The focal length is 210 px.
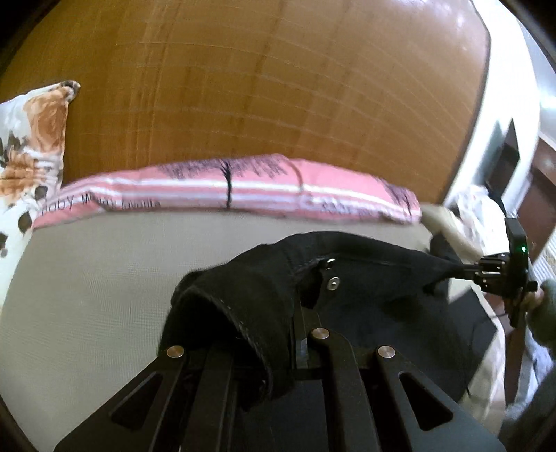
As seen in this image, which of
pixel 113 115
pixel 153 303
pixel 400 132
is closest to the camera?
pixel 153 303

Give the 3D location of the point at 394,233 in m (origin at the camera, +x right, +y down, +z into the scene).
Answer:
(0.330, -0.003, 0.548)

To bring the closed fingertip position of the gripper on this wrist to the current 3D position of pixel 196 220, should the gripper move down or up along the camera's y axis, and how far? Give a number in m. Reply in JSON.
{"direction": "up", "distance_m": 0.058}

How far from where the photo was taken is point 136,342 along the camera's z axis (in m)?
0.172

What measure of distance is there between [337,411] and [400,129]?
780 mm

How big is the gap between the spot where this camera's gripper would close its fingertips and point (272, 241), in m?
0.237

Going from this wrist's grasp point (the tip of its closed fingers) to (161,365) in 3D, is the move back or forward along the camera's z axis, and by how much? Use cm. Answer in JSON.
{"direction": "back", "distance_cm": 7.5}

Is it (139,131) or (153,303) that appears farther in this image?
(139,131)

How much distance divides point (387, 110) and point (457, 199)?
0.871 m

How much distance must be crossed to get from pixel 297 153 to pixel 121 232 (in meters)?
0.467

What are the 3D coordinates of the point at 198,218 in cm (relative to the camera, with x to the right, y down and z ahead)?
(-14.0, -2.7, 35.1)

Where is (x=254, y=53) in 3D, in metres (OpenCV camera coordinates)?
(-0.053, -0.400, 0.343)

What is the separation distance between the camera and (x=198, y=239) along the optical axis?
317 millimetres

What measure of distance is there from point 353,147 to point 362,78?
22.1 centimetres

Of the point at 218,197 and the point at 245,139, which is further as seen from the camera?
the point at 245,139

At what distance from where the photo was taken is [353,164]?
0.627m

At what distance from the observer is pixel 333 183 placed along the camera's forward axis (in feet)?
1.467

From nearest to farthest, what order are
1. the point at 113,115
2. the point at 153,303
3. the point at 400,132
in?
the point at 153,303 → the point at 113,115 → the point at 400,132

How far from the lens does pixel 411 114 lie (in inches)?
21.46

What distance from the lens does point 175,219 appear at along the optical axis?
331mm

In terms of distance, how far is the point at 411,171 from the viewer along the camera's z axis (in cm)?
70.4

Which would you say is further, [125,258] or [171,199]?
[171,199]

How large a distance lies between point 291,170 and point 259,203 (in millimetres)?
96

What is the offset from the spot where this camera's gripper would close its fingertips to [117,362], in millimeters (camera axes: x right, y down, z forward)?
(-169, 99, 15)

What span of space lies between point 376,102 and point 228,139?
1.451ft

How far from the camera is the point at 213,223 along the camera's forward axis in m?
0.354

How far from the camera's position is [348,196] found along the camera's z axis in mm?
460
